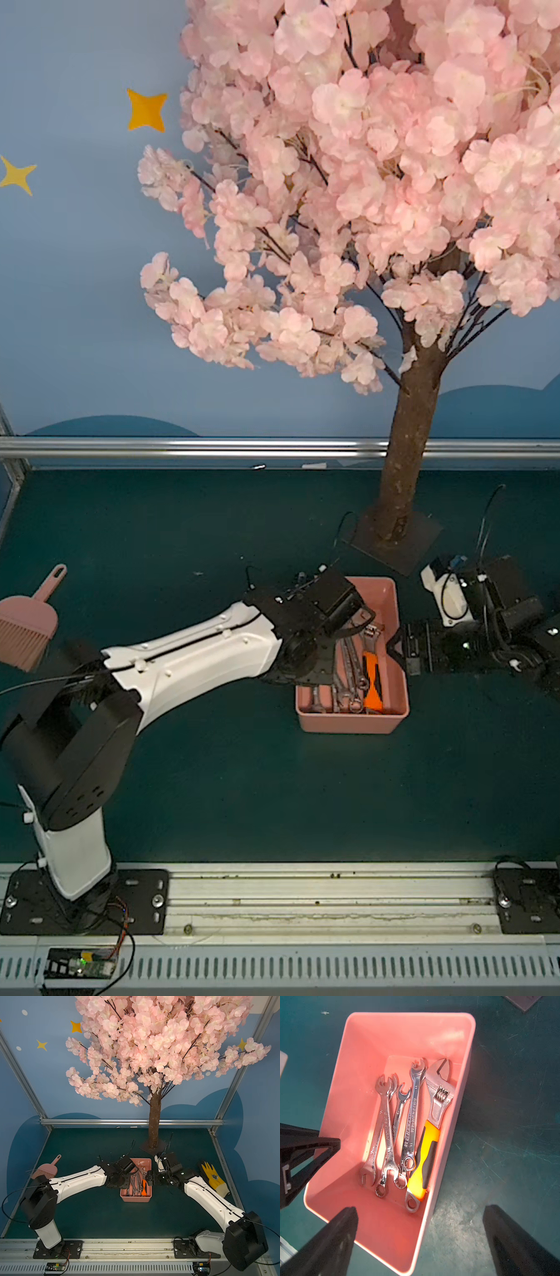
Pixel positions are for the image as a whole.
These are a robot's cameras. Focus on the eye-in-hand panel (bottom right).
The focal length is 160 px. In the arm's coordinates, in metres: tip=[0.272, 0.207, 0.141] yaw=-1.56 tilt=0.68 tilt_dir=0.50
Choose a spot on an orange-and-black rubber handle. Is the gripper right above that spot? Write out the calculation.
Orange-and-black rubber handle: pixel (426, 1151)
Going straight down, the gripper lands at: (451, 1182)
Offset right in the image ≈ -0.030 m
Offset up in the image ≈ 0.039 m
Image right, in the arm's axes = (cos(yaw), sin(yaw)) = (cos(-1.56), sin(-1.56)) = (0.011, -1.000)
Image up, in the arm's axes = (-sin(yaw), cos(yaw)) = (1.000, 0.011)
Move = offset right × image right + offset up × image up = -0.030 × (0.011, -1.000) + 0.039 × (1.000, 0.011) = (0.039, 0.030) m
Target = tip + move = (0.272, 0.207) + (0.039, 0.030) = (0.311, 0.237) m
Distance to move = √(0.039² + 0.030²) = 0.049 m
Lined up (within 0.02 m)? 0.049 ≥ 0.02, so no
